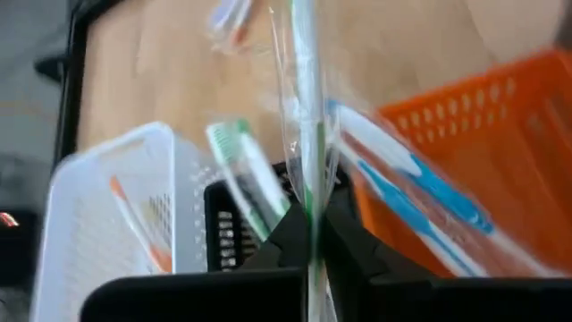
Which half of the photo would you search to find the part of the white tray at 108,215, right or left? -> Left
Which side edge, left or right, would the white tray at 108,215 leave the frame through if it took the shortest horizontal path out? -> Left
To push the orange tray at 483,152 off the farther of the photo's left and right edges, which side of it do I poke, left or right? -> Right
